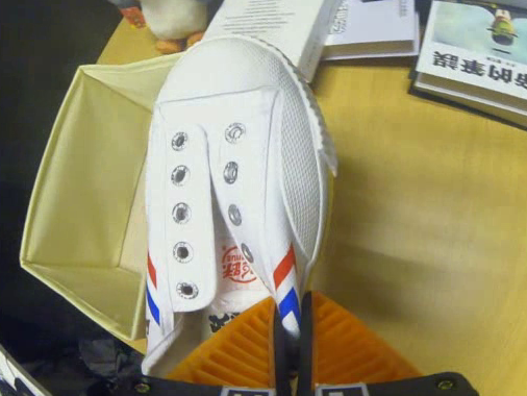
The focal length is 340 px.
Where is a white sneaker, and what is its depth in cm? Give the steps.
Pixel: (240, 156)
Opposite edges: (146, 204), (329, 207)
Size in the image = sqrt((329 - 146)^2 + (207 - 204)^2) = 183 px
Real size ≈ 7.4 cm
Distance = focal length * real size / size in the image = 340 * 7.4 / 183 = 13.7 cm
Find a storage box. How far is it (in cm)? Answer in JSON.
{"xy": [82, 240], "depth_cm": 36.0}
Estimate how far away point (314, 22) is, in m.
0.341
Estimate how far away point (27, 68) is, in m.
0.725
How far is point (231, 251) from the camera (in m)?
0.134
